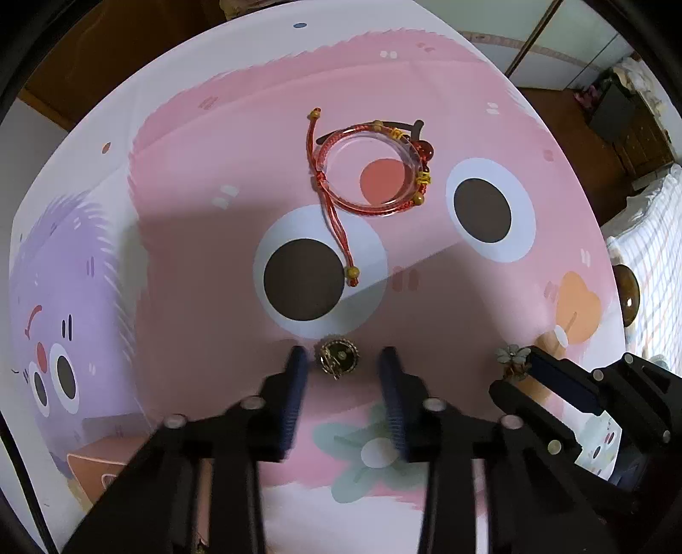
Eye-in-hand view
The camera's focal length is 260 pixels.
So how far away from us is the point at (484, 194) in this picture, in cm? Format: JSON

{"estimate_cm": 13.6}

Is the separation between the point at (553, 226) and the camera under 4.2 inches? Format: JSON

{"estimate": false}

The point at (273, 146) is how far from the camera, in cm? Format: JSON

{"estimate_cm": 13.9}

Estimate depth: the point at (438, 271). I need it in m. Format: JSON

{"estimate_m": 0.133}

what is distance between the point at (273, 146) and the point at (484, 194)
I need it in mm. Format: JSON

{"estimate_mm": 132}

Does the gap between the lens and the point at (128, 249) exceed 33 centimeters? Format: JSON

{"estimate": false}

